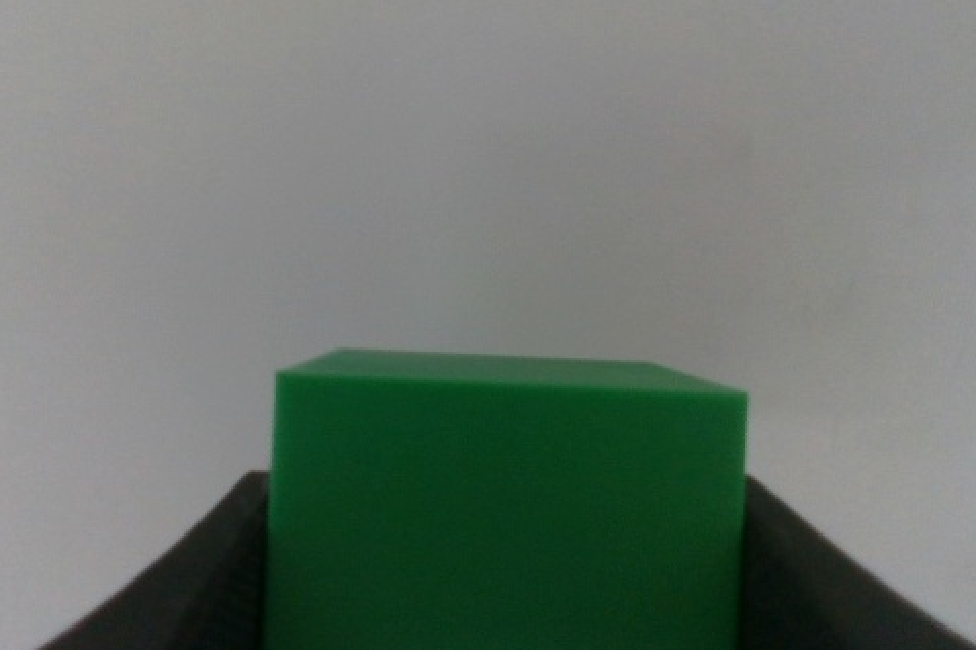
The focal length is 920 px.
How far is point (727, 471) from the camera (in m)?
0.104
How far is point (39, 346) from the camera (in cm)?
20.3
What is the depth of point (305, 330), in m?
0.206
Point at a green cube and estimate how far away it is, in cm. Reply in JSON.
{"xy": [506, 512], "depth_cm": 10.3}
